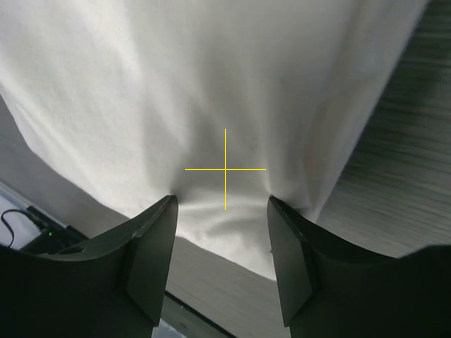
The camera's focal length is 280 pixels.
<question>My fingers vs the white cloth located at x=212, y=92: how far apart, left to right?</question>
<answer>Left 0.4 cm.</answer>
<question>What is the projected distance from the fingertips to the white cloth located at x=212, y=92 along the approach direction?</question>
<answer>2.4 cm.</answer>
